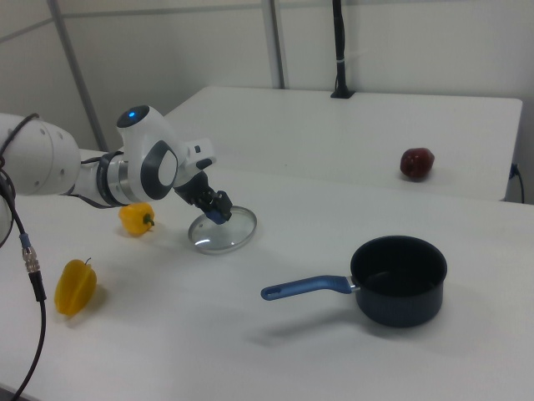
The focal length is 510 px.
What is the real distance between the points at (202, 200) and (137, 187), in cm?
23.1
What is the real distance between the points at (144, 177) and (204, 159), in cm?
16.2
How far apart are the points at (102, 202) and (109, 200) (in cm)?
1.9
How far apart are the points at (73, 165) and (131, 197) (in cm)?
20.6
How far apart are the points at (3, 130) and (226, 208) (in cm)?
56.4
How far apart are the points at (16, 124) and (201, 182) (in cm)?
46.6
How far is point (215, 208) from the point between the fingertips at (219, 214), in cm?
6.7
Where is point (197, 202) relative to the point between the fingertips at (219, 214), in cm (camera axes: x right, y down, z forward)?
-4.6, -2.8, -4.1
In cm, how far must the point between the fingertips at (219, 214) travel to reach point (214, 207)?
7.4
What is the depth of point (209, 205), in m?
1.137
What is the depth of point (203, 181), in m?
1.091
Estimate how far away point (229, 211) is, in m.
1.174
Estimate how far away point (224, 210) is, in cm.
113.5
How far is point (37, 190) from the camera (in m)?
0.710
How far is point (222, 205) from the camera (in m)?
1.112
